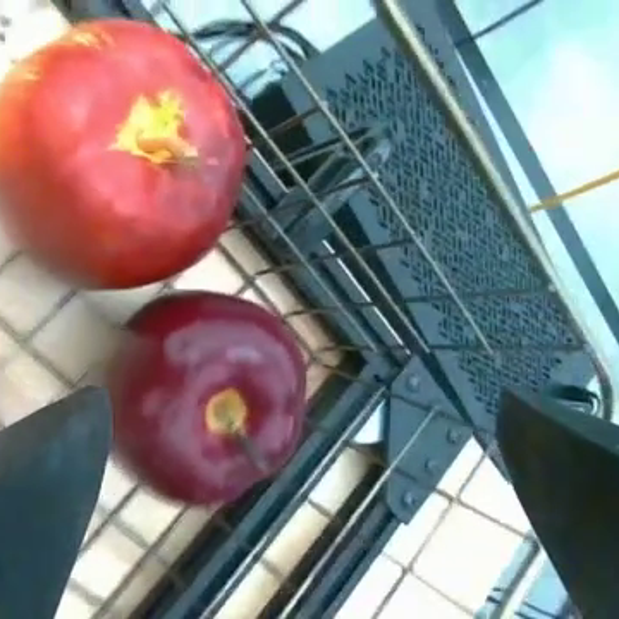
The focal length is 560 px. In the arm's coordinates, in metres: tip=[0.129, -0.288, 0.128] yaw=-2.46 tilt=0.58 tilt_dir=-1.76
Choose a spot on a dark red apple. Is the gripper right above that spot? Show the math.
Dark red apple: pixel (208, 370)
Where the gripper would land: (211, 379)
Gap right in the image: about 0.000 m
Gap up in the image: about 0.003 m
Image right, in the arm's axes = (cos(yaw), sin(yaw)) = (cos(-2.46), sin(-2.46)) = (-0.777, -0.630)
Image up, in the arm's axes = (-sin(yaw), cos(yaw)) = (0.630, -0.777)
Move = gap right * image right + gap up * image up = 0.000 * (-0.777, -0.630) + 0.003 * (0.630, -0.777) = (0.002, -0.002) m
Goal = tip + move = (0.129, -0.288) + (0.002, -0.002) = (0.131, -0.290) m
Length of the move = sqrt(0.002^2 + (-0.002)^2) = 0.003 m
Lined up (within 0.02 m)? 0.003 < 0.02, so yes
